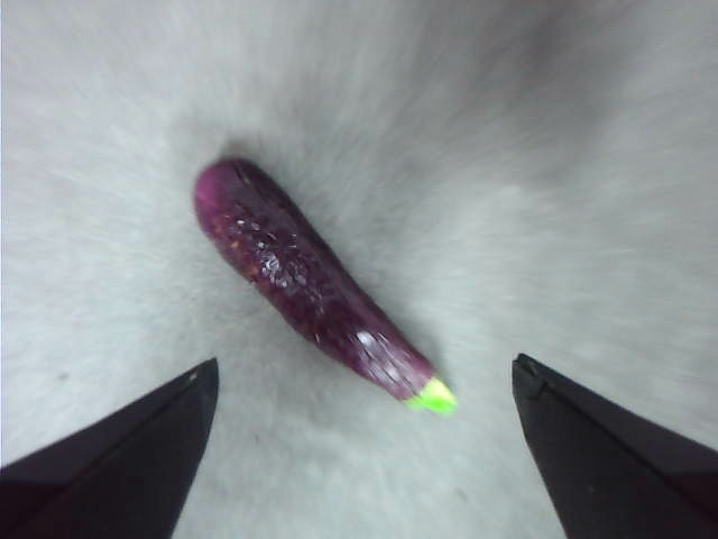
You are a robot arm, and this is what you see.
**What width must the gripper clear to close on the purple eggplant? No need to be exact.**
4 cm.

**How long is the purple eggplant? No need to be exact.**
16 cm.

**Please give distance of the purple eggplant seen at x=307, y=291 from the grey table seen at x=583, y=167. No need to be exact.**
17 cm.

